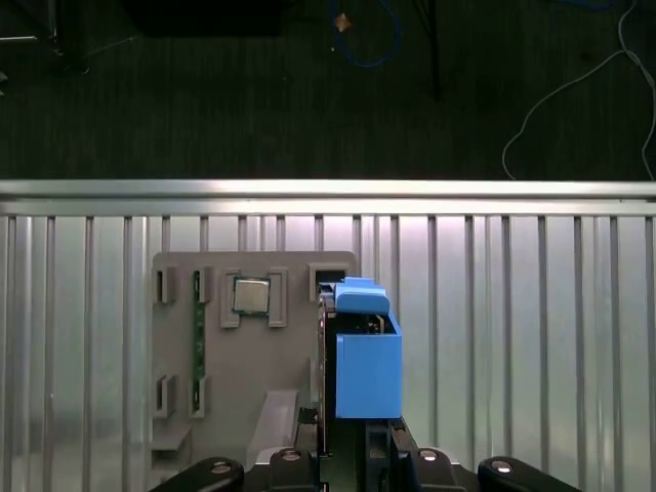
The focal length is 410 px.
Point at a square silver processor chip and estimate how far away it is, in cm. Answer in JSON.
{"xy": [249, 299], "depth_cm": 39.9}
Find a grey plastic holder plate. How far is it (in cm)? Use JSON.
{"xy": [256, 354], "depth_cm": 41.0}
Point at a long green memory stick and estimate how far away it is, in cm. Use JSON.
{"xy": [199, 306], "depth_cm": 39.5}
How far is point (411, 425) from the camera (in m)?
0.420
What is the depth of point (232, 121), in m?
1.220
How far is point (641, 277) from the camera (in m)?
0.431
